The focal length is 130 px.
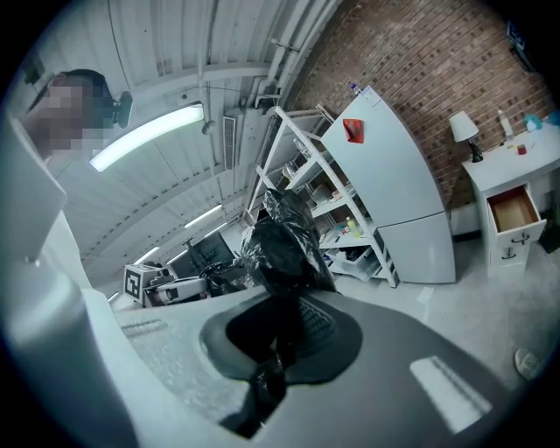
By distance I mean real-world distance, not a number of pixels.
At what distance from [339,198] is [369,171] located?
14.51 inches

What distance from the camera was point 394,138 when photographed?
54.4cm

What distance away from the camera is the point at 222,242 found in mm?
2338

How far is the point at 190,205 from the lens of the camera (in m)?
3.322

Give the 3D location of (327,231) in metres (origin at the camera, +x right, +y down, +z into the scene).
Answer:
(0.719, 0.166, 2.015)

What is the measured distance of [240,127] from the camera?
1684 mm

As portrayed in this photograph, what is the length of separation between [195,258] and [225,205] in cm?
283.2

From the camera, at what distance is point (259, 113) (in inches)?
61.30

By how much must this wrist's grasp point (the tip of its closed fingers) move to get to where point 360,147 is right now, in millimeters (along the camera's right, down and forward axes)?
(524, -542, 629)

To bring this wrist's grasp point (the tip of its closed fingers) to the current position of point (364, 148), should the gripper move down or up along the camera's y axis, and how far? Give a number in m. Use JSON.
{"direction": "up", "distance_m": 0.529}

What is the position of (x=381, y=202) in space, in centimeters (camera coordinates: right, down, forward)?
(72.0, -13.4, 82.6)

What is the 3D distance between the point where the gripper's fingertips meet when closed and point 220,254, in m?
2.505

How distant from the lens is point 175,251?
5002 millimetres

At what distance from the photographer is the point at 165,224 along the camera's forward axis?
3.177 meters

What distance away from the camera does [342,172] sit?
5.170ft

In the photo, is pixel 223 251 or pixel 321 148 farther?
pixel 223 251

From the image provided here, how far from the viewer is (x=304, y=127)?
4.187 feet

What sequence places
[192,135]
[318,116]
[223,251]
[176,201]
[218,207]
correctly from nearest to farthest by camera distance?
[318,116] < [192,135] < [223,251] < [176,201] < [218,207]

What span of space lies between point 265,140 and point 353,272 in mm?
2496

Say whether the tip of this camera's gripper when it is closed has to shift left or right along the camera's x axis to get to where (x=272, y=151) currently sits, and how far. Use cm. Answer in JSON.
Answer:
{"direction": "left", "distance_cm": 10.3}

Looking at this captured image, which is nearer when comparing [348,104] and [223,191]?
[348,104]

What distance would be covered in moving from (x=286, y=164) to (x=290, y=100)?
1.033m

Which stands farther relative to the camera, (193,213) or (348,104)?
(193,213)

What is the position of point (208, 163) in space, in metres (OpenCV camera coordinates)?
(-1.503, -1.183, 2.368)

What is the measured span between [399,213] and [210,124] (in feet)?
6.583

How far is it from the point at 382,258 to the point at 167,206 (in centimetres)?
406.3

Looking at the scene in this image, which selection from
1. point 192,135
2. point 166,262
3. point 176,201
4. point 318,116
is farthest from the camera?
point 166,262
